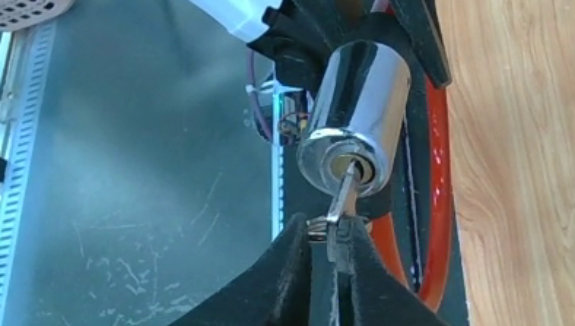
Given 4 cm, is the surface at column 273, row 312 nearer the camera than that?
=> no
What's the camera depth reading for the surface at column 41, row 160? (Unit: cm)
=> 77.9 cm
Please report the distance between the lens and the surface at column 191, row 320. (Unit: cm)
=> 8.7 cm
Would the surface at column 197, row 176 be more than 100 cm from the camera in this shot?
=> no
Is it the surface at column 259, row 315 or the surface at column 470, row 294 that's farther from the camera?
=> the surface at column 470, row 294
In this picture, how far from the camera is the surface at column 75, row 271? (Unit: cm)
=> 68.1 cm
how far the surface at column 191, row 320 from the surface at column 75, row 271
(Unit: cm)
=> 63.4 cm
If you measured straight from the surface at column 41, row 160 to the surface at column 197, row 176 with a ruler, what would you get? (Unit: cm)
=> 24.3 cm
